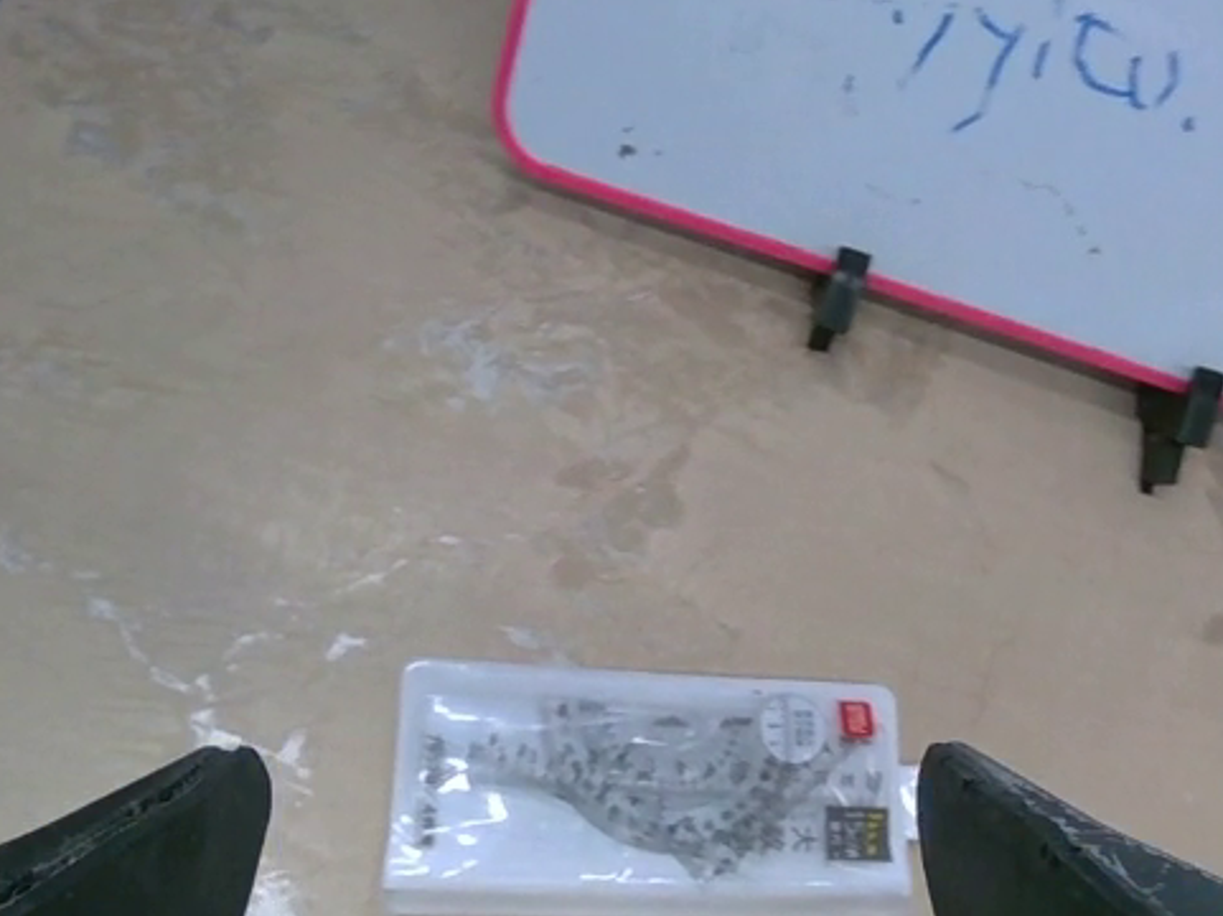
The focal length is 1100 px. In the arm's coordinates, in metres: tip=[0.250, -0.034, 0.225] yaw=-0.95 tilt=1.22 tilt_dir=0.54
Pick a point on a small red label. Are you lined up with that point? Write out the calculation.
Small red label: pixel (855, 716)
Going straight down, the gripper lands at: (462, 910)
Gap right in the image ≈ 0.133 m
Gap up in the image ≈ 0.069 m
Image right, in the arm's axes = (cos(yaw), sin(yaw)) = (cos(-0.95), sin(-0.95)) = (0.582, -0.813)
Image up, in the arm's axes = (-sin(yaw), cos(yaw)) = (0.813, 0.582)
Move = gap right · image right + gap up · image up = 0.133 · (0.582, -0.813) + 0.069 · (0.813, 0.582) = (0.134, -0.068) m
Goal = tip + move = (0.250, -0.034) + (0.134, -0.068) = (0.384, -0.102) m
Length of the move = √(0.134² + (-0.068)²) = 0.150 m
Lined up (within 0.02 m)? 0.150 ≥ 0.02, so no
